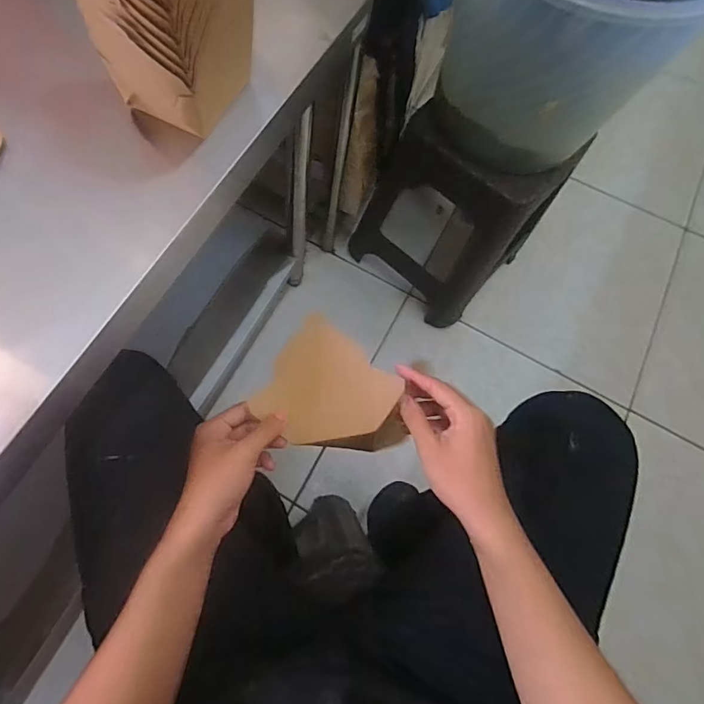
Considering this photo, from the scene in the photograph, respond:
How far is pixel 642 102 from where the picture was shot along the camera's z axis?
1.555m

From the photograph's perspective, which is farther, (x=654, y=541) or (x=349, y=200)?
(x=654, y=541)

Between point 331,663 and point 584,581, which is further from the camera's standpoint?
point 584,581

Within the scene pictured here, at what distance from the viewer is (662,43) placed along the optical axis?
558 millimetres

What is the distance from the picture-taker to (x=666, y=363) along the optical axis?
129.9cm

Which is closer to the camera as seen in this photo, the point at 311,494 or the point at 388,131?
the point at 388,131

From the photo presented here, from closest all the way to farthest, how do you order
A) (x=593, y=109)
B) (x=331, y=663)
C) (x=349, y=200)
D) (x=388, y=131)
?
(x=331, y=663), (x=593, y=109), (x=388, y=131), (x=349, y=200)

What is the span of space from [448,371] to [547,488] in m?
0.666

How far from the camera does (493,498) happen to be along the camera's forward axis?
0.430m

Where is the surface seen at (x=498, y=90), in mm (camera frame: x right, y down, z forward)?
(217, -396, 679)

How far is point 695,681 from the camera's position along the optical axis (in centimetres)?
119.8

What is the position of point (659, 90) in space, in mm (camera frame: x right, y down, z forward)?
(991, -861, 1529)

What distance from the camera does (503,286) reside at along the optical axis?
1.281 meters

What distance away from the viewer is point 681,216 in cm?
145.8

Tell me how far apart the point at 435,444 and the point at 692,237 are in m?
1.377

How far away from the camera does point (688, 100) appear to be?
1490 mm

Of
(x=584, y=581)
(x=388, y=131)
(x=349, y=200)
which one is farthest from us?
(x=349, y=200)

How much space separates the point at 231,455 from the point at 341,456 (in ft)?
2.361

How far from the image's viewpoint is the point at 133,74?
35.0 centimetres

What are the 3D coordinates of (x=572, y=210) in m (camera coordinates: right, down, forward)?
(0.615, -0.410, 1.346)

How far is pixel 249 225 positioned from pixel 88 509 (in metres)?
0.676

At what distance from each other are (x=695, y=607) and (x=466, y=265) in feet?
3.058

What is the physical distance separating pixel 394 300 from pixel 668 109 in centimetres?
110.3
